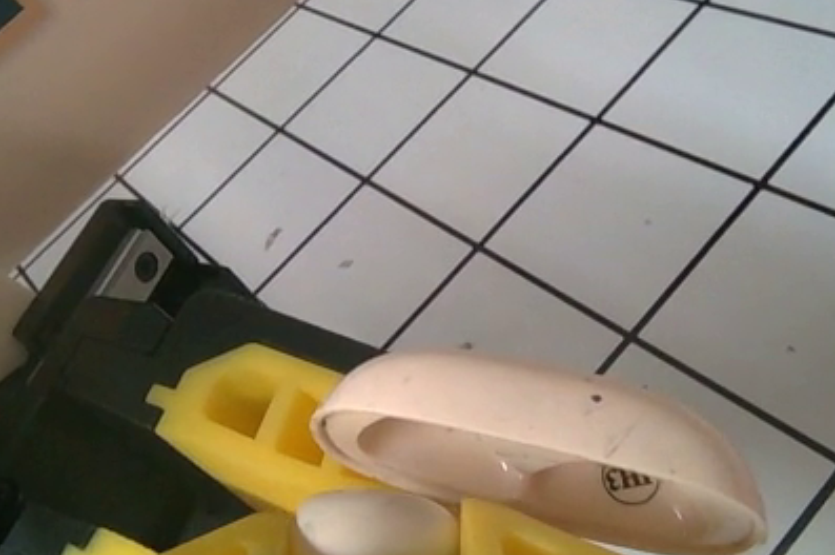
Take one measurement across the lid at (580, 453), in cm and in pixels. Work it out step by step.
Real size ≈ 4.9 cm
Endpoints: (334, 392), (760, 498)
Size in pixels = √((760 − 334)² + (498 − 392)²) = 439 px
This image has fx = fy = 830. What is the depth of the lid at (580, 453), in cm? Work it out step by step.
Distance = focal length × real size / size in pixels = 830 × 4.9 / 439 = 9.3 cm
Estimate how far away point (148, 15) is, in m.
0.684
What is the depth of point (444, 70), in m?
0.548
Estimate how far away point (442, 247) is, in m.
0.460
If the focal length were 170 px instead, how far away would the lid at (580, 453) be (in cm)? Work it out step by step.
Distance = focal length × real size / size in pixels = 170 × 4.9 / 439 = 1.9 cm
